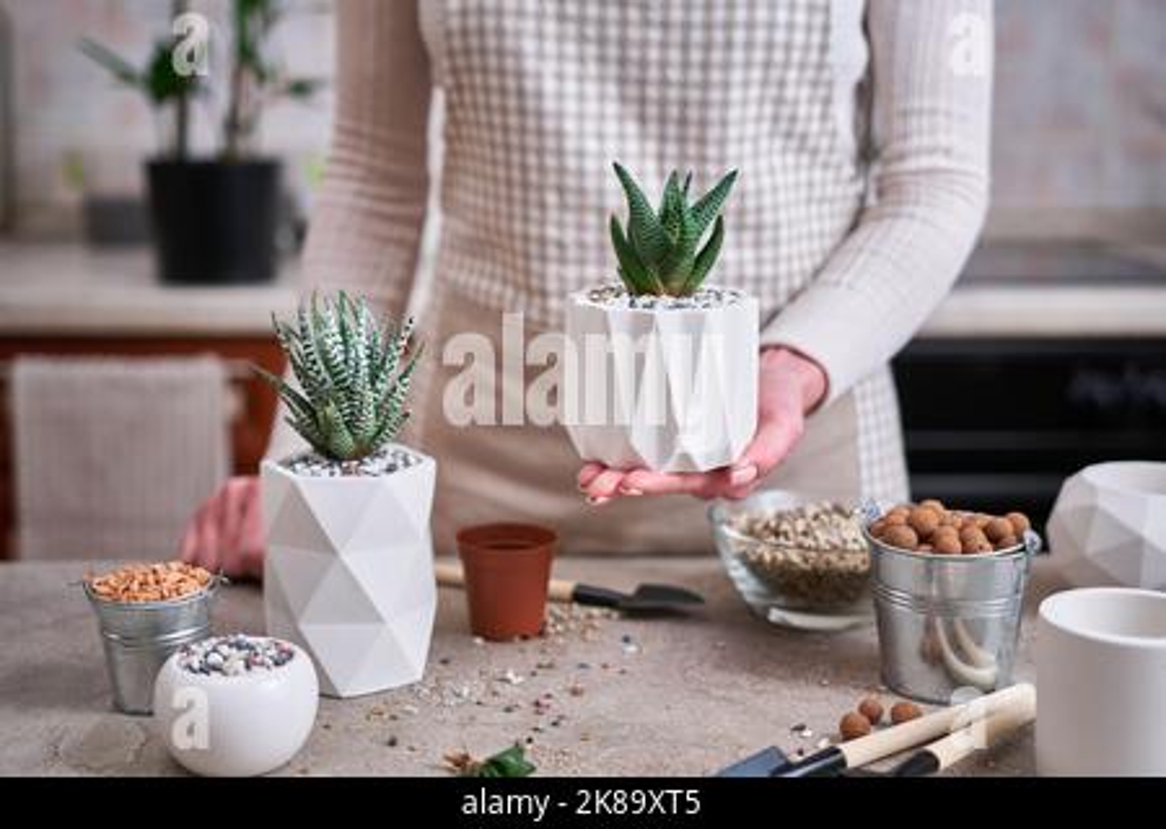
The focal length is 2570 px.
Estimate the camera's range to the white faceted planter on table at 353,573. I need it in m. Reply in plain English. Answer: About 1.54 m from the camera.
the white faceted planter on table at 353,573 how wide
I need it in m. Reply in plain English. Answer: Maybe 0.10 m.
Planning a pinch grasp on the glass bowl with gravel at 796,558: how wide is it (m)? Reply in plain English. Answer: I'd put it at 0.12 m.
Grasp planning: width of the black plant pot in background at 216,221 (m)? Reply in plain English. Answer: 0.15 m
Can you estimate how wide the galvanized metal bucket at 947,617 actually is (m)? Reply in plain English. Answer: Probably around 0.09 m.
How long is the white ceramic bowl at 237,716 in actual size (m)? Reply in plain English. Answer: Looks like 0.09 m.
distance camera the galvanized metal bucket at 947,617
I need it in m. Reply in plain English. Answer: Close to 1.54 m.
